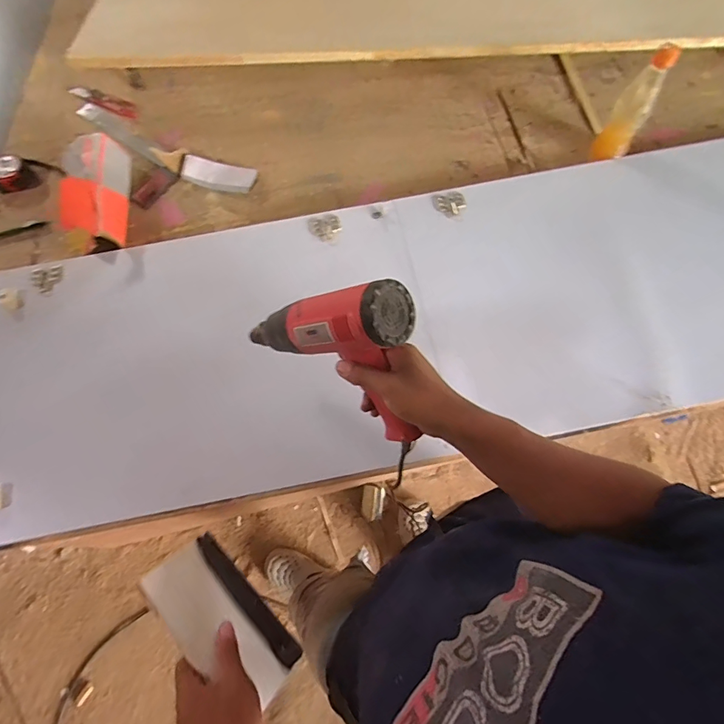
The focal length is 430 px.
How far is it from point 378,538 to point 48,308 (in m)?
1.135

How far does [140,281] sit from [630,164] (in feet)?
2.965

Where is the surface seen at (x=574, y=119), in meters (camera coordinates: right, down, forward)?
(0.439, -0.501, 0.880)

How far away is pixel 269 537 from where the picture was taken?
1.441m

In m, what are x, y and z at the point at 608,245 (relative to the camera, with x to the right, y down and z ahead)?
(0.488, -0.231, 0.841)

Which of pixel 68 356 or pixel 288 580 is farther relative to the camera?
pixel 288 580

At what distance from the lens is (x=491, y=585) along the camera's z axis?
353mm

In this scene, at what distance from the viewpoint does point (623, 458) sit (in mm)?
1495

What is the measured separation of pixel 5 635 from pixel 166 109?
1.661 meters

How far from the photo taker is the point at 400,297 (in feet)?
1.440

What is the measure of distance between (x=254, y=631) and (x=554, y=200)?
890 millimetres

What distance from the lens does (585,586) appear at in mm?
271

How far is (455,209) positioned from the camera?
78.2cm

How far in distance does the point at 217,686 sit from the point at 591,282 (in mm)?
922

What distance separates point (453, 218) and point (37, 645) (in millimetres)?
1778

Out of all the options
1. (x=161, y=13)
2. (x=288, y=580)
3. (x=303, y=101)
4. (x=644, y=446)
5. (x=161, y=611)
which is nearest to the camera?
(x=161, y=611)

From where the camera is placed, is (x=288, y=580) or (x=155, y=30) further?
(x=288, y=580)

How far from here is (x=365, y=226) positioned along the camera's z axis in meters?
0.775

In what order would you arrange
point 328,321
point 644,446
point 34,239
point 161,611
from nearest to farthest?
point 328,321, point 161,611, point 34,239, point 644,446

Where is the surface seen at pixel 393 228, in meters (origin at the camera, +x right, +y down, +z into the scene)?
(0.056, -0.241, 0.766)

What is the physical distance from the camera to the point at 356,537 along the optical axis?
1.439 metres

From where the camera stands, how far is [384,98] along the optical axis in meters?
0.920
